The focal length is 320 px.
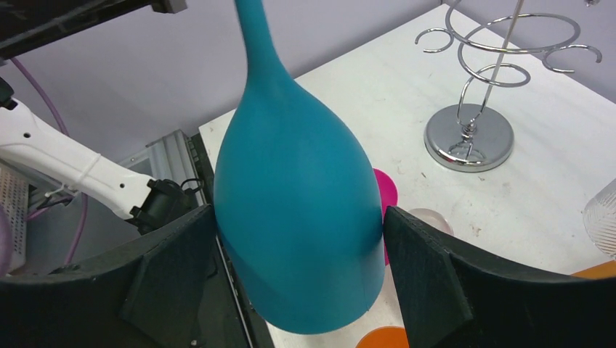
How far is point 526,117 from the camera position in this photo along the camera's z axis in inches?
22.48

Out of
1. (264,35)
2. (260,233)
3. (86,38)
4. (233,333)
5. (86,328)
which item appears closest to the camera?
(86,328)

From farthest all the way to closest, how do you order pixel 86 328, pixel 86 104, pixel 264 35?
pixel 86 104, pixel 264 35, pixel 86 328

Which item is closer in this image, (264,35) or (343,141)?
(264,35)

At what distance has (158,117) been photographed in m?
0.718

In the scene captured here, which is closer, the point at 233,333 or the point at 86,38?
the point at 233,333

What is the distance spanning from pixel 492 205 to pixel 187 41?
2.076 ft

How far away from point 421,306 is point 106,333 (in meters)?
0.088

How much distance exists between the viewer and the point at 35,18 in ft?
0.324

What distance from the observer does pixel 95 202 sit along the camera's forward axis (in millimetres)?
687

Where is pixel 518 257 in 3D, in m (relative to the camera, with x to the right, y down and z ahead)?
(0.306, 0.120, 0.449)

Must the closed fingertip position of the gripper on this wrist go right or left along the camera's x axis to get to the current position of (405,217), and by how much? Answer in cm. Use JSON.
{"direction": "right", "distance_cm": 4.2}

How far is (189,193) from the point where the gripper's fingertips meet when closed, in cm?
54.4

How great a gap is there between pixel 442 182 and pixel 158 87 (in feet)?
1.956

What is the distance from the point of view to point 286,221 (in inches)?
4.52

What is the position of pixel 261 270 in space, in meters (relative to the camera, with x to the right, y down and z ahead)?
(-0.018, 0.039, 0.127)

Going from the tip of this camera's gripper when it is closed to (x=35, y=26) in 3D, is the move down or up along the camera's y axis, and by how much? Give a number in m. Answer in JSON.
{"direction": "up", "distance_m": 0.066}

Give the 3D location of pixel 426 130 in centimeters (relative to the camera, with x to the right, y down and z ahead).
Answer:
(22.5, -8.0, 58.8)

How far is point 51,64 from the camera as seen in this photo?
21.84 inches

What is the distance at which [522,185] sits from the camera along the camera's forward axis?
505mm

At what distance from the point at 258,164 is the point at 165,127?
0.717 m

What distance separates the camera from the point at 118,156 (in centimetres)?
74.5

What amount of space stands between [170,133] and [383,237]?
72.3 cm

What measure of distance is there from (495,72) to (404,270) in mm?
450

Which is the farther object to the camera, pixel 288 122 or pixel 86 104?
pixel 86 104

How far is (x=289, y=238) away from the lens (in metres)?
0.117

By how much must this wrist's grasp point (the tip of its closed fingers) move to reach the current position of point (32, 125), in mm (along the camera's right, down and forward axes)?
(-334, -77, 234)
